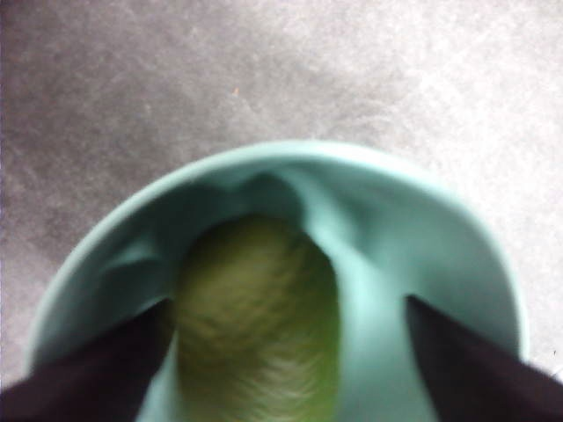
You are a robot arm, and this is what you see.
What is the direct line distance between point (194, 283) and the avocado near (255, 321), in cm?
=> about 1.8 centimetres
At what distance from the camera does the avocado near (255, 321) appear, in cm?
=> about 10.0 centimetres
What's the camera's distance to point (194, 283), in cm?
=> about 10.3 centimetres
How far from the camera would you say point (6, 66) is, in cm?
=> about 12.4 centimetres
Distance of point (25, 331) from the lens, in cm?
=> about 14.4 centimetres
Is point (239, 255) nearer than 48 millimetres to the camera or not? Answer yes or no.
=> no
